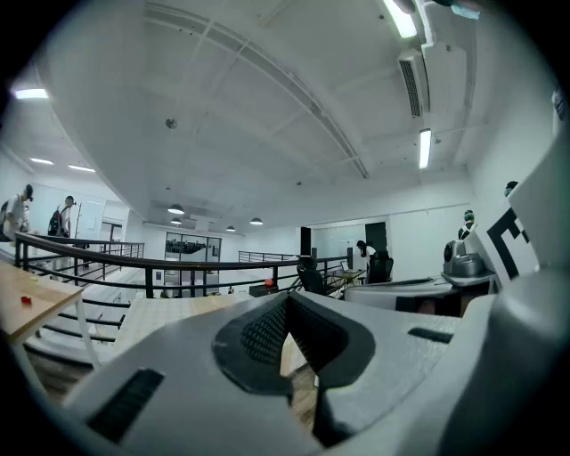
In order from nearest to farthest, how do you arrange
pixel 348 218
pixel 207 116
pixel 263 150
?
pixel 207 116
pixel 263 150
pixel 348 218

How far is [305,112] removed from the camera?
2097 mm

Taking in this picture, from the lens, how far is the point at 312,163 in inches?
142.58

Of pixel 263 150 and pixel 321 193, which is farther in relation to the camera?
pixel 321 193

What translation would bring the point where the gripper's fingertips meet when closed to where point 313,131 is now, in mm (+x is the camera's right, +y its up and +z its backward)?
(578, 2109, -2438)

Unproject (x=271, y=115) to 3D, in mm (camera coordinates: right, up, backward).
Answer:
(-290, 2174, -2203)

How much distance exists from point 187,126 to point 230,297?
3432 mm

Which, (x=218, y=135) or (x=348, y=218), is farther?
(x=348, y=218)

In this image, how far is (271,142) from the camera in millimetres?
2866

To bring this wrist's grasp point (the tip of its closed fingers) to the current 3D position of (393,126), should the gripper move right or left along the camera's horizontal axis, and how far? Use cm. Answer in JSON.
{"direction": "right", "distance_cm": 216.2}

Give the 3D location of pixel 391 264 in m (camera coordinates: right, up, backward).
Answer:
(2.050, -0.744, -2.185)

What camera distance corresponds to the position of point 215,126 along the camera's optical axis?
2.34 meters

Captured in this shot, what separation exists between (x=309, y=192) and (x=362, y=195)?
201.7cm

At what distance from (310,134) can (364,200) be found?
2493mm

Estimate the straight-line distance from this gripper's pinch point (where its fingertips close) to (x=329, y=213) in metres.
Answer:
4.69

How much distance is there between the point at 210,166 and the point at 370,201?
16.139 ft

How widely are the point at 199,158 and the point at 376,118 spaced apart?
4397 millimetres

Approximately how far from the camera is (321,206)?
4.75 meters

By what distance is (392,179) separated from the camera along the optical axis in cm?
320.3

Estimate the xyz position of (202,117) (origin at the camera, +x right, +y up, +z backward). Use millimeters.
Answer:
(-1688, 2210, -2026)

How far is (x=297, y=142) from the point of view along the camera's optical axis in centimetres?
294.2

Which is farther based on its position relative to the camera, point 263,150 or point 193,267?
point 263,150

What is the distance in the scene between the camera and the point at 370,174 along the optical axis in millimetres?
3613

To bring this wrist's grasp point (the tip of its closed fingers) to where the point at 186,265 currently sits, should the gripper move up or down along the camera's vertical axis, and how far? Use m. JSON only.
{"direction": "down", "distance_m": 0.313}

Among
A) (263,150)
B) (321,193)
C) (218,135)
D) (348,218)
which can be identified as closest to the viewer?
(218,135)

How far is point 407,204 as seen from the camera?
2.88m

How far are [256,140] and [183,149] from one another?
6.554 ft
